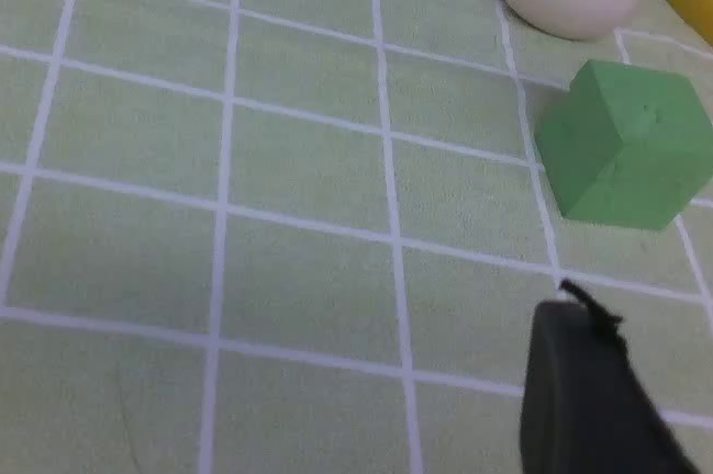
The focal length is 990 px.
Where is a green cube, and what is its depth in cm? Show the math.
Location: (628, 142)
Endpoints: (616, 226), (643, 68)
Size in the image = sqrt((643 - 616)^2 + (226 - 68)^2) = 160 px
True size ≈ 4.8 cm
Depth = focal length * true size / size in the image = 990 * 4.8 / 160 = 29.7 cm
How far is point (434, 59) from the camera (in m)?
0.332
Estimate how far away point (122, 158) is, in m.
0.257
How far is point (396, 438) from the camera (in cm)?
22.9
